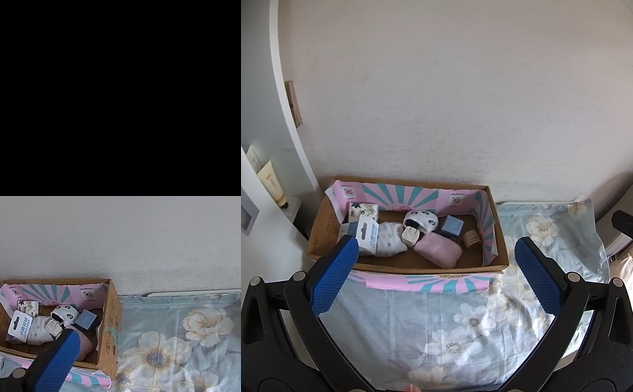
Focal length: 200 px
Work out how far the pale blue floral cloth at [192, 377] is from the camera's viewpoint. -> 12.8 inches
which one closer to camera, the spot at [105, 372] or the spot at [52, 257]? -> The spot at [105, 372]
Which is at a greater distance from the camera, the spot at [114, 335] or the spot at [203, 199]? -> The spot at [114, 335]
Estimate depth: the spot at [130, 388]. -> 13.3 inches
What depth does the camera see the spot at [160, 381] at? -> 12.8 inches
